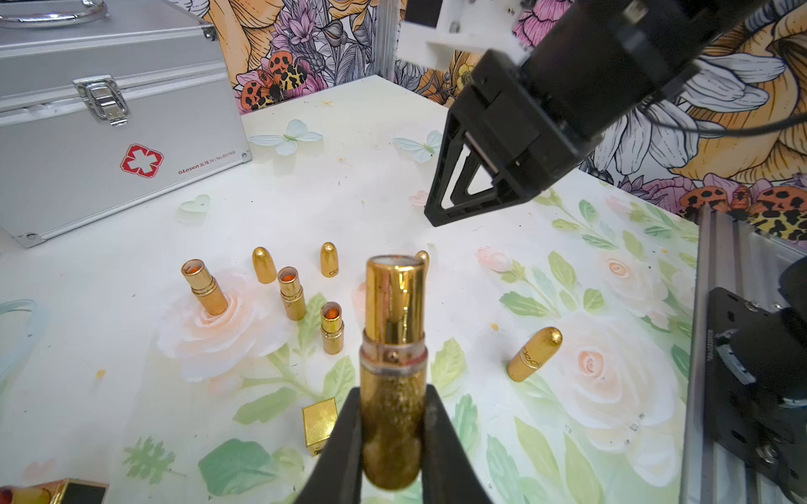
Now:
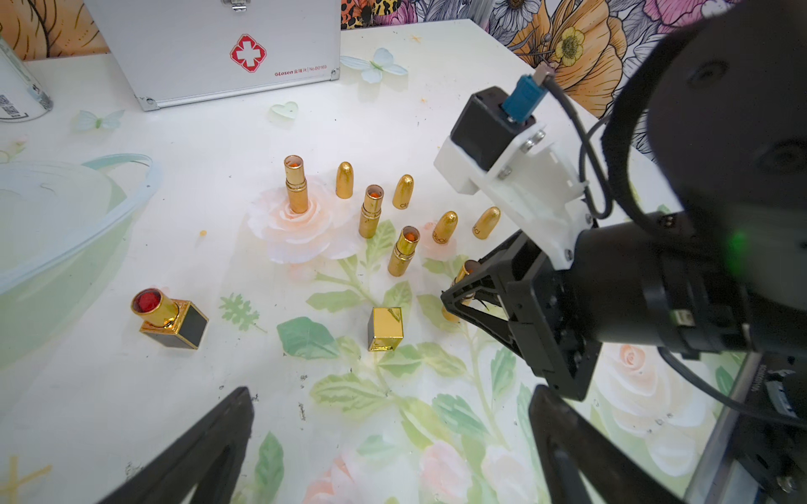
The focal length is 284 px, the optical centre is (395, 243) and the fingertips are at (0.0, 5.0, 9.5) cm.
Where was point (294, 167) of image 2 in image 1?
[193, 272]
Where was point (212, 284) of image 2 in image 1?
[113, 436]
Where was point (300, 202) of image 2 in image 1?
[214, 303]
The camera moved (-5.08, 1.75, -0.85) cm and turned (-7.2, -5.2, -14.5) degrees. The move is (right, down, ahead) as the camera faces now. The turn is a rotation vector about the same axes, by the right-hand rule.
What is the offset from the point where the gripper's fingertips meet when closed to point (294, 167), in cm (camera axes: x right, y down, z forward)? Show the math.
Match in image 1: (193, 272)
Lens distortion: small
With the camera's turn undone = (193, 272) rotated by (7.2, 5.2, 14.5) degrees = (232, 190)
Disparity in x = 232 - 294 = -62 px
Pixels from centre = 232 - 395 = -163 px
Depth = (focal length * move right - pixels from centre * move ahead) / disparity = (284 * (-5.08) - (-163) * (-0.85)) / (-62) = (-1442.72 - 138.55) / (-62) = -1581.27 / (-62) = 25.5 cm
Right of the camera: about -9.1 cm
Down from the camera: about -6.4 cm
Offset = (right, down, depth) - fingertips = (-9.1, -6.4, 25.5) - (0.0, 5.0, 9.5) = (-9.1, -11.4, 16.0) cm
Between the fingers? no
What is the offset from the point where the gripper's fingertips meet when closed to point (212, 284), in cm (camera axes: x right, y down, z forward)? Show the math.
Match in image 1: (113, 436)
Lens distortion: small
With the camera's turn undone = (113, 436) rotated by (7.2, 5.2, 14.5) degrees = (144, 314)
Disparity in x = 144 - 212 = -68 px
Pixels from centre = 144 - 395 = -251 px
Depth = (focal length * move right - pixels from centre * move ahead) / disparity = (284 * (-5.08) - (-251) * (-0.85)) / (-68) = (-1442.72 - 213.35) / (-68) = -1656.07 / (-68) = 24.4 cm
Right of the camera: about -15.7 cm
Down from the camera: about 3.3 cm
Offset = (right, down, depth) - fingertips = (-15.7, 3.3, 24.4) - (0.0, 5.0, 9.5) = (-15.7, -1.7, 14.9) cm
Between the fingers? no
